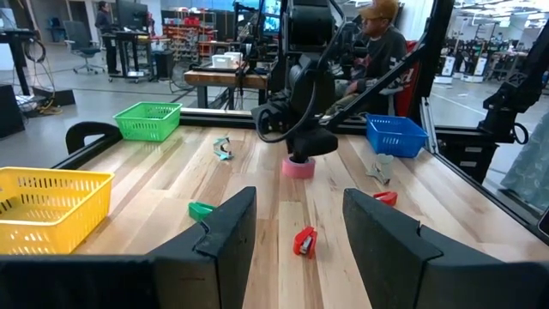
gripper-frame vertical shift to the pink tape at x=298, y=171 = 14.1 centimeters down.
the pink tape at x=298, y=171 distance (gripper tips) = 39.7 centimeters.
